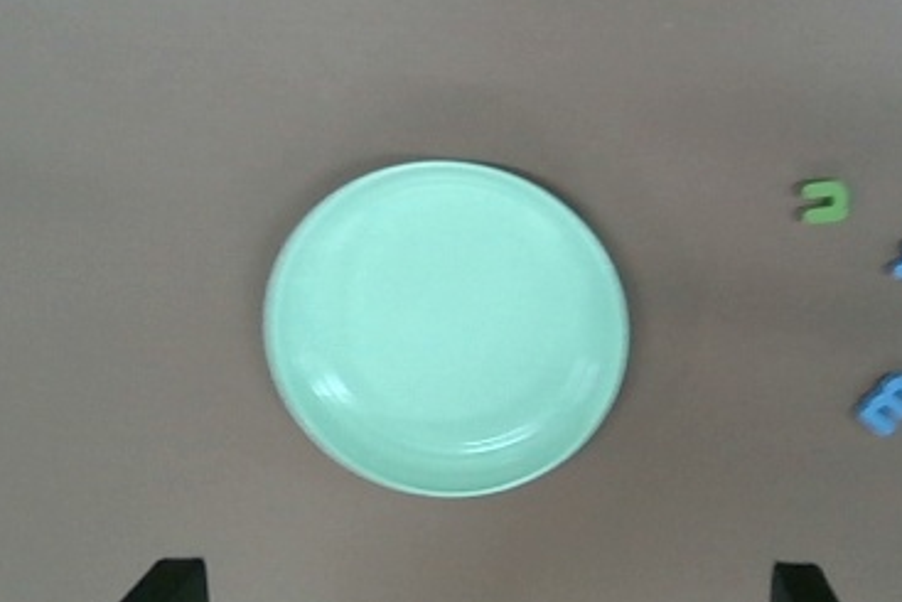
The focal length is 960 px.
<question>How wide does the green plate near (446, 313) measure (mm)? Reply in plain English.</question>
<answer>The width of the green plate near (446, 313) is 202 millimeters.</answer>
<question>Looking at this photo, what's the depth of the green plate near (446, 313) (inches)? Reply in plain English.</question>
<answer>Relative to the camera, the green plate near (446, 313) sits at a depth of 21.7 inches.</answer>
